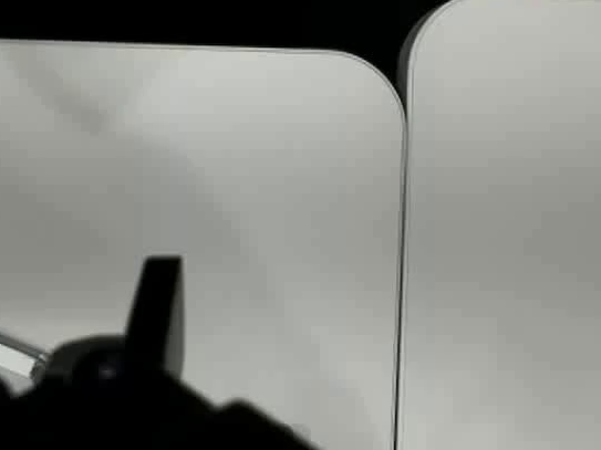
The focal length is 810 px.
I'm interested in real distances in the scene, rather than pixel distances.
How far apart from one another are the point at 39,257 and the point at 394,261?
0.732ft

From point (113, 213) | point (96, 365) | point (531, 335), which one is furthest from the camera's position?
point (531, 335)

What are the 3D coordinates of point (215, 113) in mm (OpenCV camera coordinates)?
(-53, -69, 498)

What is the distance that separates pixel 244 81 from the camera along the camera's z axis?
499 millimetres

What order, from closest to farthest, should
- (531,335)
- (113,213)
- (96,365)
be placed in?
(96,365), (113,213), (531,335)

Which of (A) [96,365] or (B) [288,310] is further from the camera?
(B) [288,310]

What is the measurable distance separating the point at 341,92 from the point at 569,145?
0.154m

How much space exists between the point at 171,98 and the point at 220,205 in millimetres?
73

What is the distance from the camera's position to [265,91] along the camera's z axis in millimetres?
501

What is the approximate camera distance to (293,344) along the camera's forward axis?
20.55 inches

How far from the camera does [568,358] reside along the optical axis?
55.4 centimetres

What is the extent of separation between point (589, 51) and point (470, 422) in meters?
0.253

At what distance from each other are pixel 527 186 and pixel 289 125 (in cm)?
16.0

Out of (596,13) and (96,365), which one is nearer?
(96,365)

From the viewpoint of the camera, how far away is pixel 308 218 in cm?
51.4

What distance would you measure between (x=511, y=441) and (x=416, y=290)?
122 millimetres

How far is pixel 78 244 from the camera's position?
1.616 ft

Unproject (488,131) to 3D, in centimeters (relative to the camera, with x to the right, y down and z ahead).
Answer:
(11.9, -6.1, 52.7)

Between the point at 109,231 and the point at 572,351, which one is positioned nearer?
the point at 109,231

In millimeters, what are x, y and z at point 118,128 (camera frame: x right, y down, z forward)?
(-112, -59, 489)

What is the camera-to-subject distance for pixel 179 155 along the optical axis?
0.497 meters

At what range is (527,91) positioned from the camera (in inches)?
20.79

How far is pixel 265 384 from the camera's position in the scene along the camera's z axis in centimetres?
52.2
